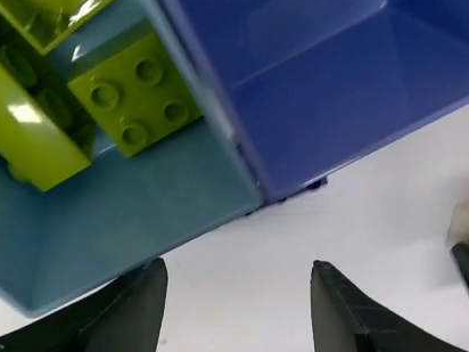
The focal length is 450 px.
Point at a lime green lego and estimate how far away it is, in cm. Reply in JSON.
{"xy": [134, 95], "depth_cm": 13.8}
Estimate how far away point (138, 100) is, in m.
0.14
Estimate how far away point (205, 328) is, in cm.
26.2
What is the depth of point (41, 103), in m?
0.13
